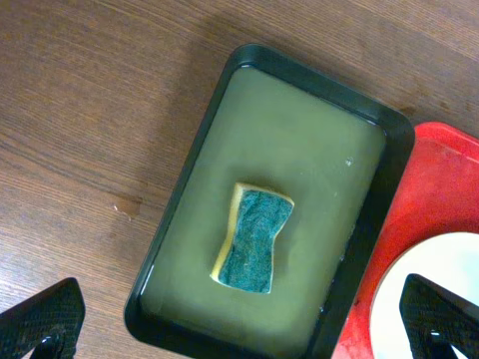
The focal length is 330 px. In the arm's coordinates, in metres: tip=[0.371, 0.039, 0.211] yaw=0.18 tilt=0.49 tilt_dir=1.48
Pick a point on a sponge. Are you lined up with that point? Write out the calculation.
Sponge: pixel (261, 207)
Going straight down, the gripper lands at: (211, 218)
Gap right in the image ≈ 0.044 m
Gap up in the image ≈ 0.012 m
Image right, in the arm's axes = (cos(yaw), sin(yaw)) = (cos(0.18), sin(0.18)) = (0.984, 0.179)
Image up, in the arm's axes = (-sin(yaw), cos(yaw)) = (-0.179, 0.984)
Move = gap right * image right + gap up * image up = 0.044 * (0.984, 0.179) + 0.012 * (-0.179, 0.984) = (0.041, 0.020) m
Goal = tip + move = (0.371, 0.039) + (0.041, 0.020) = (0.412, 0.059) m
Length of the move = sqrt(0.041^2 + 0.020^2) = 0.046 m
Lined up (within 0.02 m)? 0.046 >= 0.02, so no
